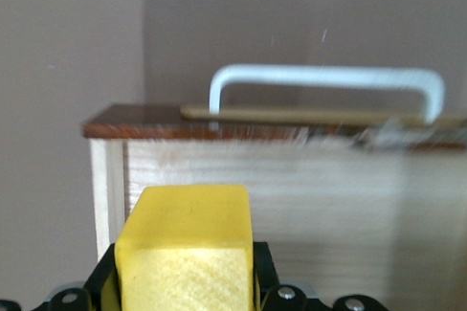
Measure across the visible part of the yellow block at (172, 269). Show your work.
Actual size ~ 4.9 cm
Edge pixels: (117, 272), (252, 267)
Apparent size = sqrt((252 - 117)**2 + (272 - 267)**2) = 135 px
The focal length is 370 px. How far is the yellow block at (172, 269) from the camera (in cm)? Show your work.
Distance from the camera = focal length * actual size / apparent size = 370 * 4.9 / 135 = 13.4 cm
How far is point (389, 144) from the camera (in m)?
0.23
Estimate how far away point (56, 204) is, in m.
0.45
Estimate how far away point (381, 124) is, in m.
0.24
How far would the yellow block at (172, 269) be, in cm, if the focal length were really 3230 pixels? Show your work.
Distance from the camera = focal length * actual size / apparent size = 3230 * 4.9 / 135 = 117.2 cm
